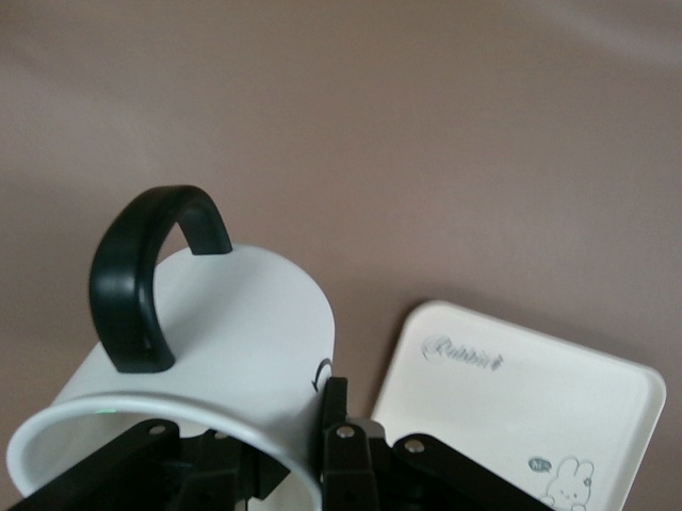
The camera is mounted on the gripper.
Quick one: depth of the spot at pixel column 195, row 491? The depth of the spot at pixel column 195, row 491 is 0.087 m.
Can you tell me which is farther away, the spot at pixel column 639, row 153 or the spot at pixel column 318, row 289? For the spot at pixel column 639, row 153 versus the spot at pixel column 318, row 289, the deeper object is the spot at pixel column 639, row 153.
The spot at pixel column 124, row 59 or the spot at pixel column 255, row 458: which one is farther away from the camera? Comparing the spot at pixel column 124, row 59 with the spot at pixel column 255, row 458, the object at greater depth is the spot at pixel column 124, row 59.
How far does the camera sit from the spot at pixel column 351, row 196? From the viewpoint of this photo, the spot at pixel column 351, row 196 is 0.407 m away.
